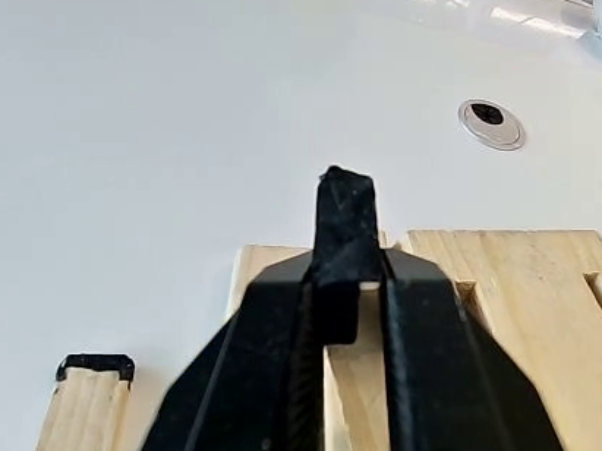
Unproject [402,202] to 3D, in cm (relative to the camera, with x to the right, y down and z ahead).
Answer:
(6.6, -1.5, 28.1)

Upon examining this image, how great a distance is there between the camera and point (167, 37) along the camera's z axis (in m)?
0.335

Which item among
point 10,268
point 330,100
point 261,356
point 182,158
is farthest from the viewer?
point 330,100

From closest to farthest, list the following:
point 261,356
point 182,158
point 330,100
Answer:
point 261,356
point 182,158
point 330,100

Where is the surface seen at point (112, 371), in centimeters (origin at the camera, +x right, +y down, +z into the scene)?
(-7.3, 5.7, 18.1)

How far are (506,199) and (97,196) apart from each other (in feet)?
0.842

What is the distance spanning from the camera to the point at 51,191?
0.237m

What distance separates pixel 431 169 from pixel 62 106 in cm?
23.3

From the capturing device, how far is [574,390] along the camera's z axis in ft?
0.639

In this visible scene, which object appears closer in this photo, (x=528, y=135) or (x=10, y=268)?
(x=10, y=268)

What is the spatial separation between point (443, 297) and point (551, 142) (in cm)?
35.2

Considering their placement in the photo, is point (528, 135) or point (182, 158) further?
point (528, 135)

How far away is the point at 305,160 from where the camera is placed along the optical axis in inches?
11.32

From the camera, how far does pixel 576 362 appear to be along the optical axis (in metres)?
0.204

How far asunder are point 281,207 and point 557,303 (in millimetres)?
161

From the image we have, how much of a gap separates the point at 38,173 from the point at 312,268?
0.687 ft

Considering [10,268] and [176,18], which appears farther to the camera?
[176,18]

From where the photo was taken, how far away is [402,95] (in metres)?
0.353

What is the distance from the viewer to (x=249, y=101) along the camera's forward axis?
1.020 feet

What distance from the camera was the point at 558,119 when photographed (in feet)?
1.254

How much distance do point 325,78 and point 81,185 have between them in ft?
0.628

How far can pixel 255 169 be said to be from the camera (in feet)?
0.898

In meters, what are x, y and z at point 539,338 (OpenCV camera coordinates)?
(0.118, 0.056, 0.208)
